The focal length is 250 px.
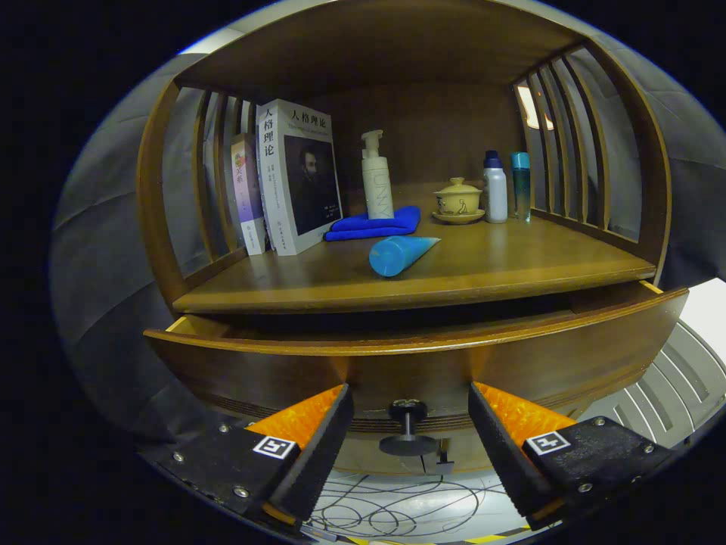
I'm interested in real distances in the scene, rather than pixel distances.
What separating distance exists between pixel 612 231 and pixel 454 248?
0.218 m

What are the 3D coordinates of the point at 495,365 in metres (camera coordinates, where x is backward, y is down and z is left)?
(-0.110, 0.058, -0.069)

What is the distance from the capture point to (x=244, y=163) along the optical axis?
328mm

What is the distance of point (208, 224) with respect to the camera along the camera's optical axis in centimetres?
30.3

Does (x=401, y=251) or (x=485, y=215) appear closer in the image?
(x=401, y=251)

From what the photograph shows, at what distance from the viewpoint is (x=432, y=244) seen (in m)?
0.264

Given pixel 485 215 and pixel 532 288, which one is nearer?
pixel 532 288

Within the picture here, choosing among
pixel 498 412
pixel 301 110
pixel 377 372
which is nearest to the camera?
pixel 498 412

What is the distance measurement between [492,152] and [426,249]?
0.249 meters

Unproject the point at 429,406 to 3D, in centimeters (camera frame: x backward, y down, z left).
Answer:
(-12.5, 9.3, -3.7)

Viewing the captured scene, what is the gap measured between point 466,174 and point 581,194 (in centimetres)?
25.3

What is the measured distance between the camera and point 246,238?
37.5 cm

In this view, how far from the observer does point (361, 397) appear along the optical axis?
130 mm

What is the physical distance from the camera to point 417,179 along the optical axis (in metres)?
0.463

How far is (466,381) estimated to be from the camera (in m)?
0.116

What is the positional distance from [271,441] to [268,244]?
36.9 centimetres

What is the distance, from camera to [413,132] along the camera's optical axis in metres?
0.424

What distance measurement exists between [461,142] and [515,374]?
1.616 ft

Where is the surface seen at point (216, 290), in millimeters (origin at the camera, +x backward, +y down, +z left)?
(-249, 21, 170)

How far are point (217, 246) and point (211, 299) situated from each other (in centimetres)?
13.7

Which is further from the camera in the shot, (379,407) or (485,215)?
(485,215)

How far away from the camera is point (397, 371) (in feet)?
0.394

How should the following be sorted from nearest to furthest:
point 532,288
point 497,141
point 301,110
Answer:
point 532,288
point 301,110
point 497,141
